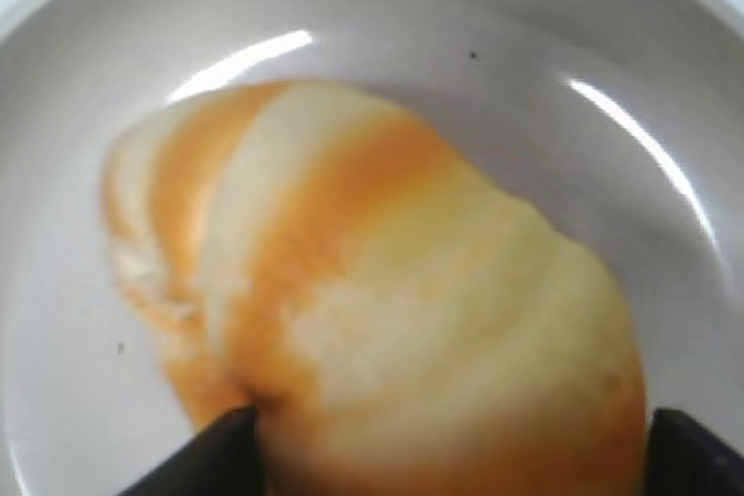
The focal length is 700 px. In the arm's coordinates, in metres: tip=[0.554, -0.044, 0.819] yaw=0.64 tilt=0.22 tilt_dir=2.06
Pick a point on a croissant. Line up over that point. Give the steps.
Croissant: pixel (501, 408)
Going straight down, the gripper lands at: (454, 467)
Offset right in the picture: about 0.006 m
Offset up in the picture: about 0.016 m
Picture right, in the arm's axes = (cos(yaw), sin(yaw)) = (cos(0.64), sin(0.64)) = (0.802, 0.597)
Picture up, in the arm's axes = (-sin(yaw), cos(yaw)) = (-0.597, 0.802)
Move = offset right * picture right + offset up * picture up = 0.006 * (0.802, 0.597) + 0.016 * (-0.597, 0.802) = (-0.005, 0.016) m
Goal = tip + move = (0.554, -0.044) + (-0.005, 0.016) = (0.549, -0.028) m
Distance to move = sqrt((-0.005)^2 + 0.016^2) = 0.017 m
Lined up already (within 0.02 m)? 0.017 < 0.02, so yes
